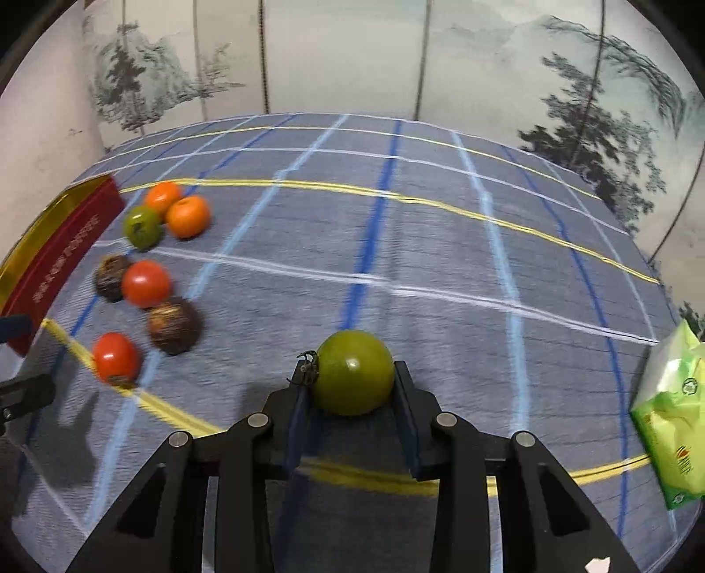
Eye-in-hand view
<question>From the camera, how far is point [166, 164]?
[A] 54.4cm [B] 31.8cm [C] 93.0cm [D] 18.6cm</question>
<answer>B</answer>
<question>Which object, point [539, 374] or point [415, 415], has more distance to the camera?
[A] point [415, 415] [B] point [539, 374]</question>
<answer>B</answer>
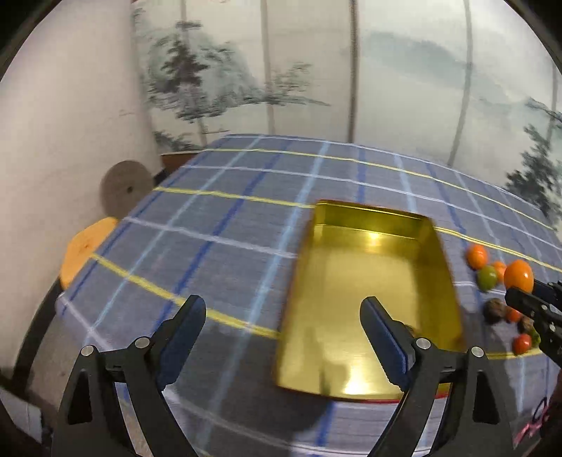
<question>From the camera, how far is point [356, 381]?
[A] 6.7cm [B] 16.6cm [C] 10.5cm</question>
<answer>B</answer>
<question>Which object, point [222, 107] or point [102, 277], has more distance to the camera?
[A] point [222, 107] [B] point [102, 277]</question>
<answer>A</answer>
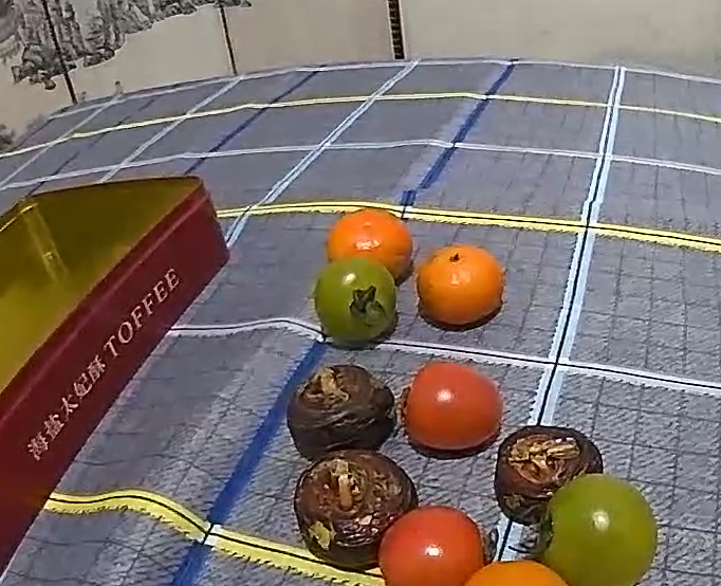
<question>From the camera, how far is point [325, 348]?
[A] 29.1cm [B] 80.8cm [C] 48.5cm</question>
<answer>A</answer>
<question>Which object, point [172, 571] or point [26, 174], has more distance to the camera?
[A] point [26, 174] [B] point [172, 571]</question>
<answer>A</answer>
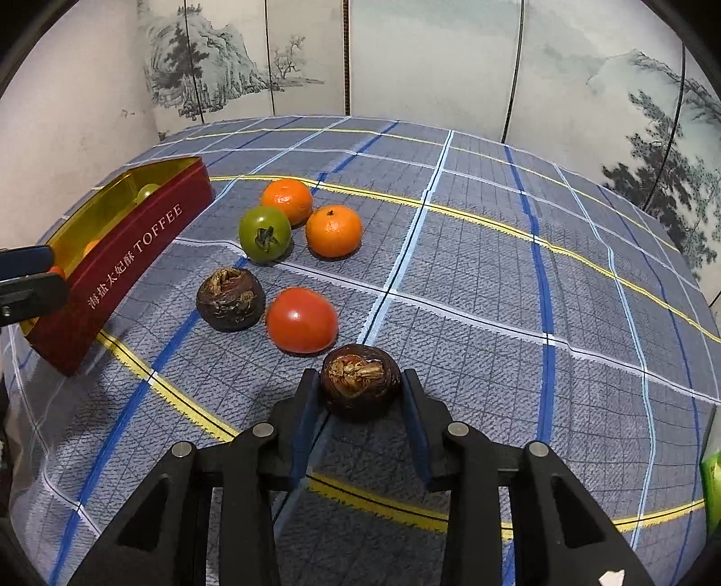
<question>From the camera, how far is point [436, 210]?
[A] 22.4cm [B] 10.4cm [C] 103.9cm [D] 48.3cm</question>
<answer>A</answer>
<question>Which object, point [399, 409] or point [319, 274], has more distance to the camera?
[A] point [319, 274] [B] point [399, 409]</question>
<answer>A</answer>
